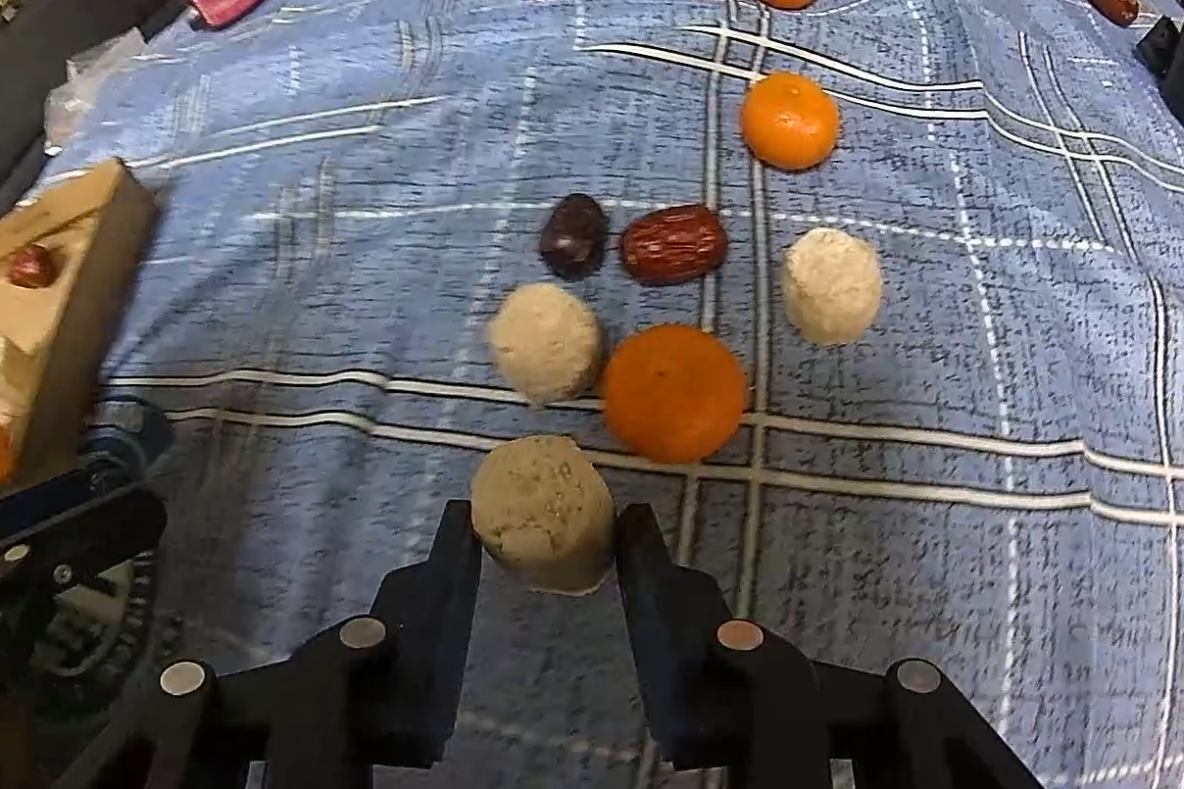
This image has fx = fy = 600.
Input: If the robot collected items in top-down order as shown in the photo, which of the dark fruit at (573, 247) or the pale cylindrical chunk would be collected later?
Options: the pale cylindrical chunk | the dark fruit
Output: the pale cylindrical chunk
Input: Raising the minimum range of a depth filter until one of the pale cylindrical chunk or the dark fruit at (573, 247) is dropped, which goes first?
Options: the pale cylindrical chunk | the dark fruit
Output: the pale cylindrical chunk
